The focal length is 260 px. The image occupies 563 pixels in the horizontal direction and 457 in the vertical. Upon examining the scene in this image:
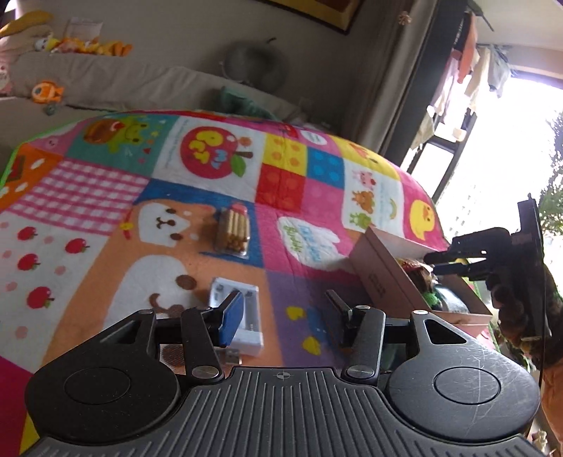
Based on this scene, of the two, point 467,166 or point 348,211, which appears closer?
point 348,211

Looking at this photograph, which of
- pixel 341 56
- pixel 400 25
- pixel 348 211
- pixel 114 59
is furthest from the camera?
pixel 341 56

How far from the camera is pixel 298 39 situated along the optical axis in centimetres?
112.3

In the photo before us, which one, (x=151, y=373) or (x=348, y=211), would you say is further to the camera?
(x=348, y=211)

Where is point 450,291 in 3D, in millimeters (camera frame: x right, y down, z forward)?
(288, 101, 377)

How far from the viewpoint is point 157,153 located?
1.439 feet

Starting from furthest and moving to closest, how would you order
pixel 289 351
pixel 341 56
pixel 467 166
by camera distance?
pixel 467 166 → pixel 341 56 → pixel 289 351

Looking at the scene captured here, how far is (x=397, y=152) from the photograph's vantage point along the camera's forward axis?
1192 millimetres

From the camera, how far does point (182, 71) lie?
3.181 feet

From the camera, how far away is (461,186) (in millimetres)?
2368

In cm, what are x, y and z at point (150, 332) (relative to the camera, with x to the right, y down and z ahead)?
(-4.4, 3.3, 7.5)

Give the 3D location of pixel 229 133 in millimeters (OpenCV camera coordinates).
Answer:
(-111, -207, 517)

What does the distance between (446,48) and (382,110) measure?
2.017 ft

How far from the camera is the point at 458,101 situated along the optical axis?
2095mm

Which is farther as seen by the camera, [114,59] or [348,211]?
[114,59]

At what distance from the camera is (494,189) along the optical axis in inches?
76.32

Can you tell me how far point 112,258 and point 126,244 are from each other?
3.1cm

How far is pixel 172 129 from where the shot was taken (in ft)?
1.545

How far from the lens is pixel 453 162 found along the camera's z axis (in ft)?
8.017

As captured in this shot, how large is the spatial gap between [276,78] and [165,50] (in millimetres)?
622

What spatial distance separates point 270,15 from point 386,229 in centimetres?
125.9

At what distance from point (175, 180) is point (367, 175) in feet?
1.484

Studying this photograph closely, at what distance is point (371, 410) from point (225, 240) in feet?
0.961
